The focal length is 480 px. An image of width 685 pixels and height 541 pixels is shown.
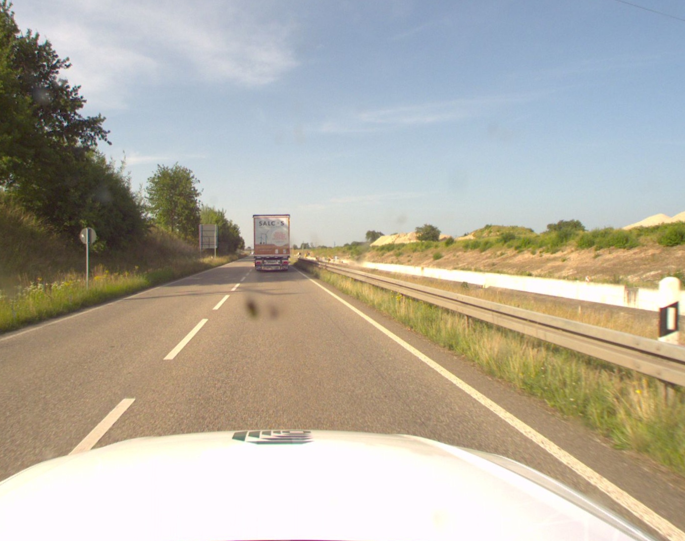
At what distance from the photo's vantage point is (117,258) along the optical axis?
94.0 ft

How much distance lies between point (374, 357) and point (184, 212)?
6323 centimetres

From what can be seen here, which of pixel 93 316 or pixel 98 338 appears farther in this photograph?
pixel 93 316

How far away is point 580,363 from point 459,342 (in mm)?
1569

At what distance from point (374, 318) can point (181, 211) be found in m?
58.3

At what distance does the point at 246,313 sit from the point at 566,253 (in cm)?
7693

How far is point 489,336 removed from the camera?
6.77 meters

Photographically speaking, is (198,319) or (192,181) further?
(192,181)

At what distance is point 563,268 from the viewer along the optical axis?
73.9m

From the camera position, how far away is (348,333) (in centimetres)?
899

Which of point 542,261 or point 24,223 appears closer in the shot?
point 24,223

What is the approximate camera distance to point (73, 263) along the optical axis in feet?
71.7

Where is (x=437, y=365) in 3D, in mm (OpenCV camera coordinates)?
(1155, 1205, 6588)

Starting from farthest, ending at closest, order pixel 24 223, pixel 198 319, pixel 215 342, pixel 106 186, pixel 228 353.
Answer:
pixel 106 186, pixel 24 223, pixel 198 319, pixel 215 342, pixel 228 353

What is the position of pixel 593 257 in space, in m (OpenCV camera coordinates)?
(33.49, -2.05, 73.02)

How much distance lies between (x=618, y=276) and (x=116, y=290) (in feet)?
186

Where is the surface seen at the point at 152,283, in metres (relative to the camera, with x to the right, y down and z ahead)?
(-9.00, 0.62, 21.35)

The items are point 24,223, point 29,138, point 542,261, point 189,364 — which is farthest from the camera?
point 542,261

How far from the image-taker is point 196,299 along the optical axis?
1540 cm

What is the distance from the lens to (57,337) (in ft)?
27.6

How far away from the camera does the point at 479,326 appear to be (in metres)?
8.27

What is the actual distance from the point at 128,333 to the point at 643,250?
70689 mm

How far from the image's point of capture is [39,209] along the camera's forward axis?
979 inches
